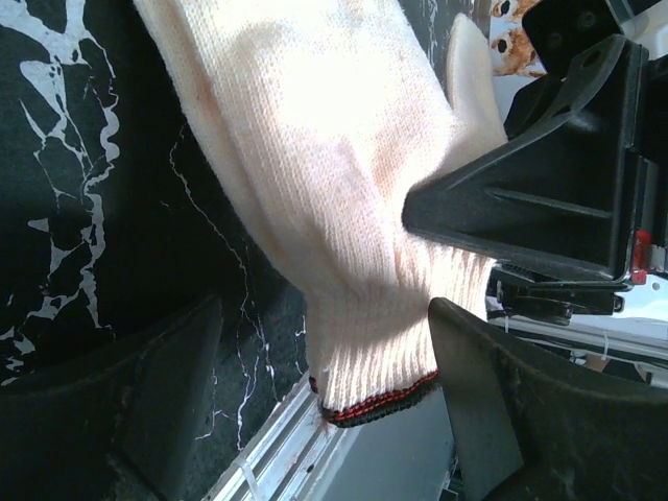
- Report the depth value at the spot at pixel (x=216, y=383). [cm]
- approximately 16.1cm
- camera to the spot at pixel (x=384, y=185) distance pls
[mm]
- approximately 133mm
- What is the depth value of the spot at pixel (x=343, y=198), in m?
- approximately 0.116m
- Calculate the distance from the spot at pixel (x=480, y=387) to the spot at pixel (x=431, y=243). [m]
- approximately 0.061m
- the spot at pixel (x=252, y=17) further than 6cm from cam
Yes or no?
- yes
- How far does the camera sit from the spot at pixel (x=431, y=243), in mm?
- approximately 148mm
